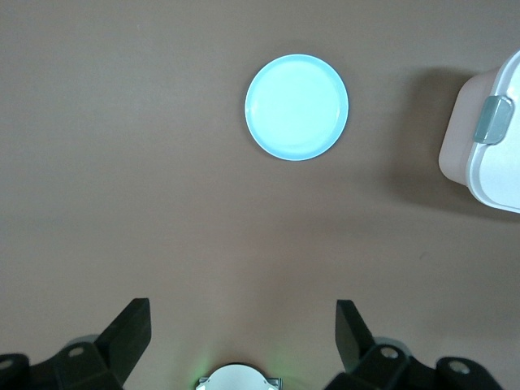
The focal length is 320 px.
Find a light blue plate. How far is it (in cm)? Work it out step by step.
Location: (296, 99)
Opposite edges: (296, 54), (296, 160)
Size in pixels = 160 - 54 = 106 px
Physical size ≈ 18.5 cm
Depth = focal length · physical size / size in pixels = 320 · 18.5 / 106 = 55.8 cm
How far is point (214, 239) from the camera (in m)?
0.64
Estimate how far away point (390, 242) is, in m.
0.64
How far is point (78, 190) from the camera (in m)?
0.62
